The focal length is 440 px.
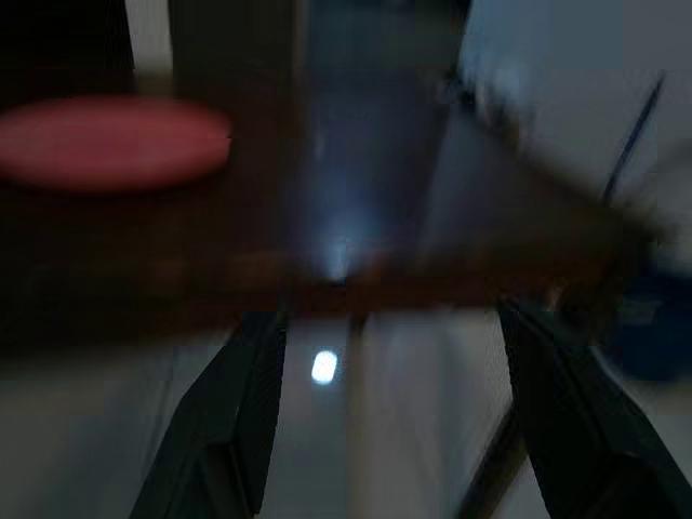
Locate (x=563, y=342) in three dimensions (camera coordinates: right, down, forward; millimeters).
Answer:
(43, 17, 86)

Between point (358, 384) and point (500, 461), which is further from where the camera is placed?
point (358, 384)

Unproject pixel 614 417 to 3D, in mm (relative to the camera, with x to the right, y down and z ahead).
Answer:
(43, 26, 70)

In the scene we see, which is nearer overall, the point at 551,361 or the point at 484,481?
the point at 551,361

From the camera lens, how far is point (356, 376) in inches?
39.79

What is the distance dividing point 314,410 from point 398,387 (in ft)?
0.658

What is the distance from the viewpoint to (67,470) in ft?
2.597

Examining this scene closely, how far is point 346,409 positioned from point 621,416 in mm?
918

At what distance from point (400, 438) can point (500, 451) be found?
35.6cm

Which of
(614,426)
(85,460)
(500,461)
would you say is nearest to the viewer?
(614,426)

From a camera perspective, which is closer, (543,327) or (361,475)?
(543,327)

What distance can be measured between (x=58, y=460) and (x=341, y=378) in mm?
565

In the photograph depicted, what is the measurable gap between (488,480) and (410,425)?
33.1 cm

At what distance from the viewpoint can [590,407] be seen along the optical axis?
0.072 metres

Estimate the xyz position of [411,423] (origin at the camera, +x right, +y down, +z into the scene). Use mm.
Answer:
(133, 355, 916)

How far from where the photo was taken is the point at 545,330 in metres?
0.091

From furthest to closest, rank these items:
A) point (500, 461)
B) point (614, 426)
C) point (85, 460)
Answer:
point (85, 460) → point (500, 461) → point (614, 426)

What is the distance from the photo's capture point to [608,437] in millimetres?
67

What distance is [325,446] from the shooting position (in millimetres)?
862

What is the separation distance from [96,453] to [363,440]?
1.665 feet

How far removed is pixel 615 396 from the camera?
7.4 centimetres

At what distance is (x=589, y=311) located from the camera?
1.368 ft

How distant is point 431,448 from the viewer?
34.41 inches
